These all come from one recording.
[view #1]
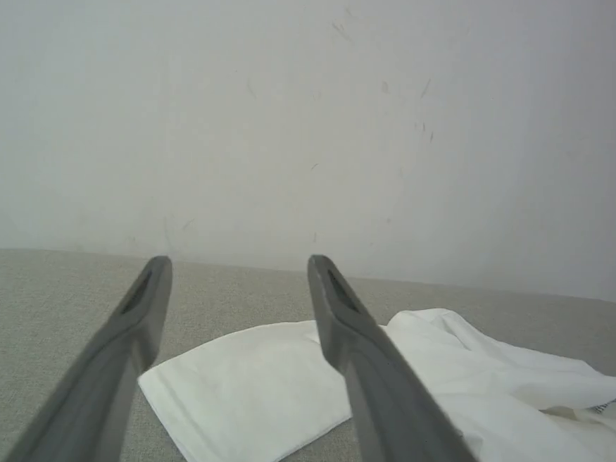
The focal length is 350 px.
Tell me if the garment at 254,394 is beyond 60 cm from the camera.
no
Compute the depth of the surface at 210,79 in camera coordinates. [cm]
49.8 cm
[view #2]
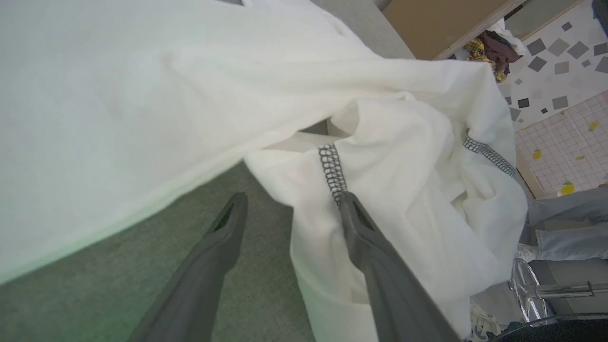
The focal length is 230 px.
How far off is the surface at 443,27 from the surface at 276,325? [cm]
96.3 cm
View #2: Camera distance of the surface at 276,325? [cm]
11.3 cm
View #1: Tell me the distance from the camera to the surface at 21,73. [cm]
44.2 cm
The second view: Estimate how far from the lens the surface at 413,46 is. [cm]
80.9 cm
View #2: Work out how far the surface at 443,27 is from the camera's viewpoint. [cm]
73.3 cm
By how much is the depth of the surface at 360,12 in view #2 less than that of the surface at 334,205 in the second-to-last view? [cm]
22.4 cm
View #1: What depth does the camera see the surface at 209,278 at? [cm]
42.4 cm
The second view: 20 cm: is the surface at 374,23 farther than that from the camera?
yes
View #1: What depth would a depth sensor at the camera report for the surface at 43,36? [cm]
43.1 cm
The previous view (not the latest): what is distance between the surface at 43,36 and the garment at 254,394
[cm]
54.9 cm
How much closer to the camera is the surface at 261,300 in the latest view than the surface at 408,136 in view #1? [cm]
47.7 cm
